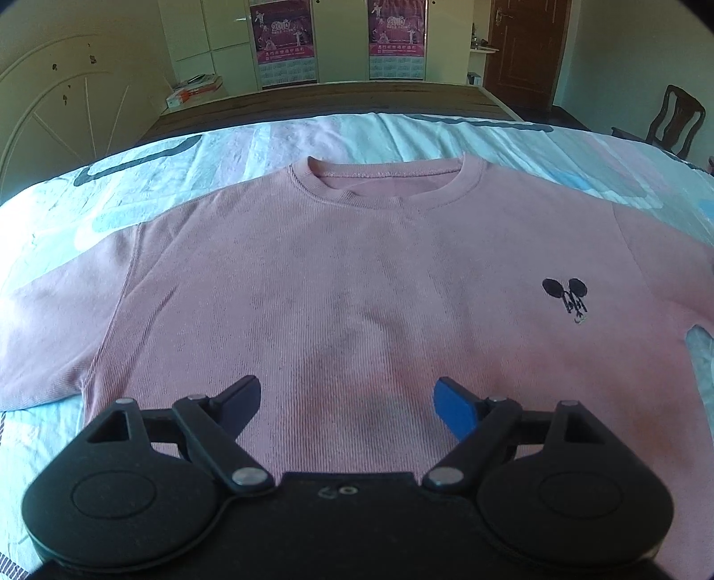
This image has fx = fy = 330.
What distance is there between the small black mouse logo near (565, 296) and the pink sweatshirt near (357, 277)? In centimetres, please. Digits only.
=> 16.7
What distance is there between the spot at (443, 472) and the spot at (575, 349)? In centimetres, please. Digits only.
=> 19.7
What distance is there between the spot at (424, 218) and the spot at (211, 439)? In centimetres, please. Digits only.
=> 25.3
What distance is there between the spot at (539, 364) and the spot at (610, 387)? In centimetres, please. Digits only.
=> 6.4
Need depth of the pink sweatshirt near (357, 277) from the camera. In centimetres, please. Digits only.
=> 24.3
How far away does the small black mouse logo near (565, 296) sit from the point where this was shot? In centimetres, please. Digits only.
=> 22.3
